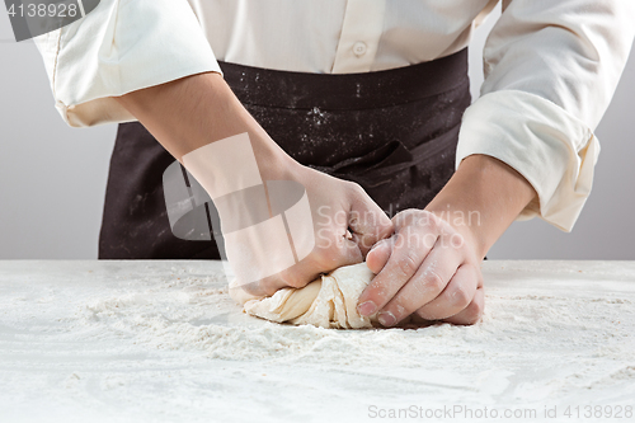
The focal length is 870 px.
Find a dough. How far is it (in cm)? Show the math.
Pixel: (315, 301)
Opposite edges: (244, 309), (361, 294)
Span in the image = √((361 - 244)² + (309 - 294)²) = 118 px
Physical span ≈ 10.3 cm
Distance from the camera = focal length × physical span / span in the image = 870 × 10.3 / 118 = 75.9 cm
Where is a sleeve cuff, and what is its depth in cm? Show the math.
Pixel: (535, 150)
Opposite edges: (476, 100), (587, 197)
Span in the image = √((587 - 476)² + (197 - 100)²) = 147 px
Physical span ≈ 14.8 cm
Distance from the camera = focal length × physical span / span in the image = 870 × 14.8 / 147 = 87.6 cm
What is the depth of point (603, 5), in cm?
93.2
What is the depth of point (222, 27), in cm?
95.8
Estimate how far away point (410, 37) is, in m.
0.969
